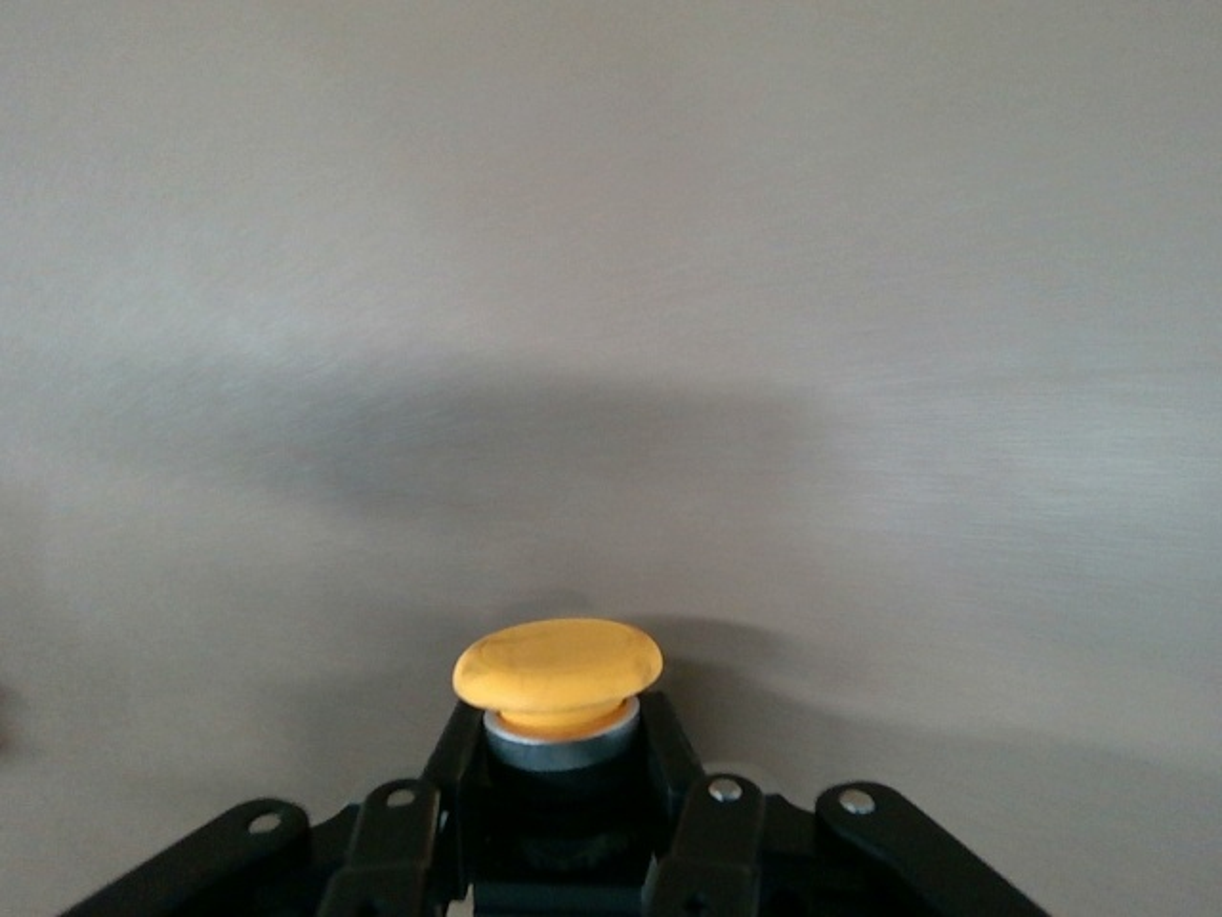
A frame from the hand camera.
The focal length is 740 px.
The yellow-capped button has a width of 37 millimetres.
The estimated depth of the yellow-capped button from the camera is 132 millimetres.
